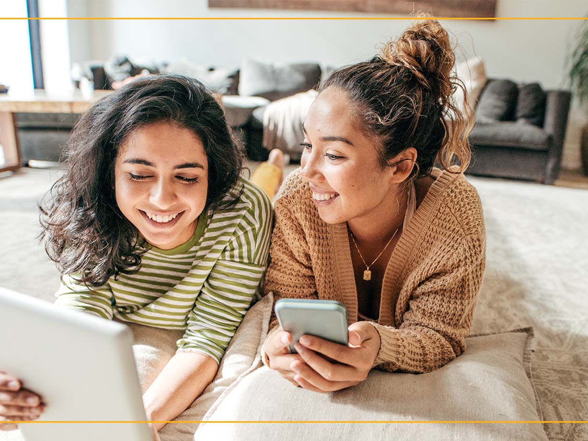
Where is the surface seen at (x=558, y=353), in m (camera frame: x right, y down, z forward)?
(0.71, 0.36, 1.41)

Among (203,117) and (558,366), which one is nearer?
(203,117)

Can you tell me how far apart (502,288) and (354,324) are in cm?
117

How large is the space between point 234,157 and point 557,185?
312 cm

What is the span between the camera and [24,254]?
6.54 ft

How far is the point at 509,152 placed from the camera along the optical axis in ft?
11.0

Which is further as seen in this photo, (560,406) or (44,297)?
(44,297)

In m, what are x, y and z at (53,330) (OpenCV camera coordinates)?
(-0.24, 0.11, 0.54)

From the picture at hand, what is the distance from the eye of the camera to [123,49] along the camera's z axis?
476 centimetres

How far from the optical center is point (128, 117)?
0.89 meters

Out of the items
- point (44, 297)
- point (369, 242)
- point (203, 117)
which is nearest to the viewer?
point (203, 117)

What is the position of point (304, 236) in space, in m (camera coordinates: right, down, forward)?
(0.02, 0.03, 1.07)

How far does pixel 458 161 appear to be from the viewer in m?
2.56

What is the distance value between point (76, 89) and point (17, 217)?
158cm

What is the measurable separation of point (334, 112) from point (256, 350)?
1.51 ft

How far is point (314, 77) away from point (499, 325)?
2.85 metres

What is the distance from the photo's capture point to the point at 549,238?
2350 mm

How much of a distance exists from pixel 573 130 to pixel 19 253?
4093 millimetres

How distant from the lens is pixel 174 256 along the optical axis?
104cm

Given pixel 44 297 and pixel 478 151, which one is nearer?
pixel 44 297

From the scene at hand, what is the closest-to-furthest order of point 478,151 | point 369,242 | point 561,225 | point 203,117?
point 203,117 < point 369,242 < point 561,225 < point 478,151

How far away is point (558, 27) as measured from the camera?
4141 millimetres

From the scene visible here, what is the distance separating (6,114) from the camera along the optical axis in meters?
3.25
